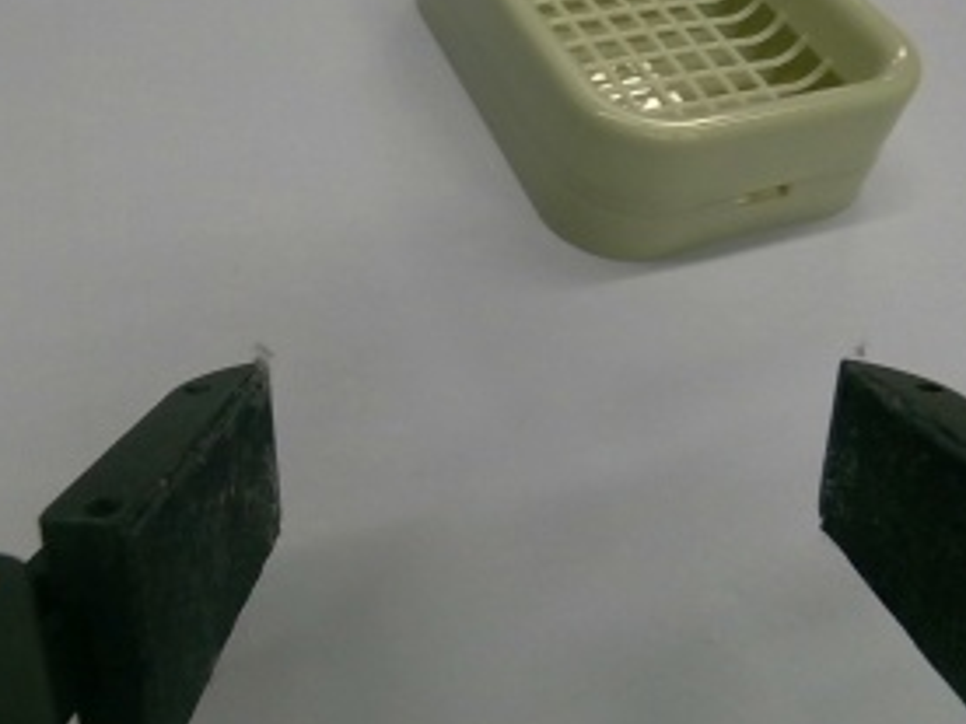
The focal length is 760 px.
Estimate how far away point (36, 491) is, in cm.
12.4
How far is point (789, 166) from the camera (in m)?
0.159
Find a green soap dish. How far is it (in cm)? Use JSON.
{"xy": [687, 75], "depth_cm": 17.7}
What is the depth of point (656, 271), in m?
0.164
